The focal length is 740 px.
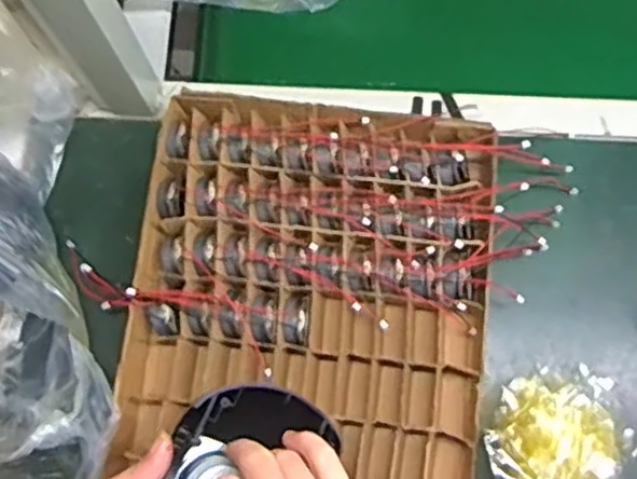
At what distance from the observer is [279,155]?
0.694 m

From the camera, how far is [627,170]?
2.389 ft

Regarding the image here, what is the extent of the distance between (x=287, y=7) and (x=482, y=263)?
1.170 ft

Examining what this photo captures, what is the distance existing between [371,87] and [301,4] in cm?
12.3

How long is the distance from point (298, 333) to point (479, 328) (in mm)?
167

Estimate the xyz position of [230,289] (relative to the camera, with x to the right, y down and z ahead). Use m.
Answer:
(-0.080, 0.045, 0.666)

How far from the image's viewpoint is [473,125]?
0.693 m

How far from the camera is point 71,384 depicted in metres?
0.632

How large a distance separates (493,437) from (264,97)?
14.54 inches

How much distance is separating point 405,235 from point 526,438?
20.2 centimetres

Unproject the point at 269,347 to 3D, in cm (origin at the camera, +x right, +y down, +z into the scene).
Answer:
(-4.3, 9.7, 65.7)

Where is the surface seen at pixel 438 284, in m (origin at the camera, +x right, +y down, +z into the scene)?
(0.108, 0.040, 0.663)

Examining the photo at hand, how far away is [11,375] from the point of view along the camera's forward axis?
0.694 m

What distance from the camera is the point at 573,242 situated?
2.386 feet

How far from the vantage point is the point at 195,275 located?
66.8 cm

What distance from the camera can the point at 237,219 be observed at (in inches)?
26.96

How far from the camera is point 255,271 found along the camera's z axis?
2.201ft

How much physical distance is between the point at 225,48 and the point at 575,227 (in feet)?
1.409
